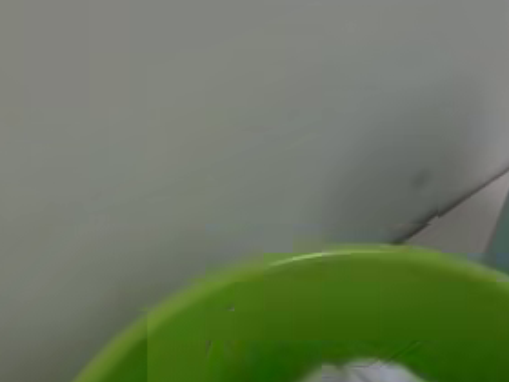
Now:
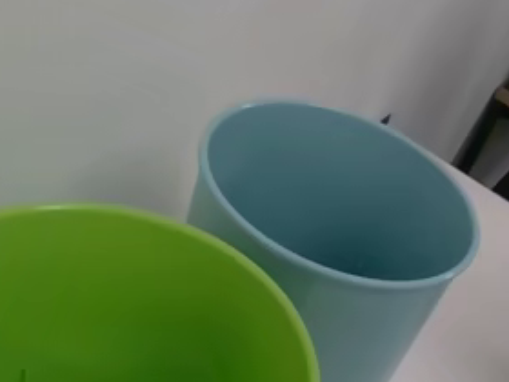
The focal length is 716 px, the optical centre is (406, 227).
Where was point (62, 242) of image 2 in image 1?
[347, 298]
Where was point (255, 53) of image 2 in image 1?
out of view
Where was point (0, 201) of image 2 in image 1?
[277, 173]
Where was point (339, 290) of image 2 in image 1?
out of view
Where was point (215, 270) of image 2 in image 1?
out of view
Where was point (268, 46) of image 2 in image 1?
out of view
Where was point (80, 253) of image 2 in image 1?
[371, 310]
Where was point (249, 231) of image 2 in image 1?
out of view
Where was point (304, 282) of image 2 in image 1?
out of view
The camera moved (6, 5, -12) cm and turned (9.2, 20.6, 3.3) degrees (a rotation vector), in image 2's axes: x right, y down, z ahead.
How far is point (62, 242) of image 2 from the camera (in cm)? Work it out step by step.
Same point in image 1: (347, 298)
Lens distortion: small
Corrected for the turn = (347, 298) rotated by (-9.2, -20.6, -3.3) degrees = (69, 444)
Disparity in y = 444 - 242 = 202 px
Pixels from centre = 444 - 227 = 217 px
Depth = (focal length · move down - pixels from centre · move ahead) / disparity = (716 · 5 - 217 · (-12)) / 202 = (3580 - (-2604)) / 202 = 6184 / 202 = 30.6 cm
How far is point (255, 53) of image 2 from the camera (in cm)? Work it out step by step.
Same point in image 1: out of view, so can't triangulate
Depth by eye ≈ 58.3 cm
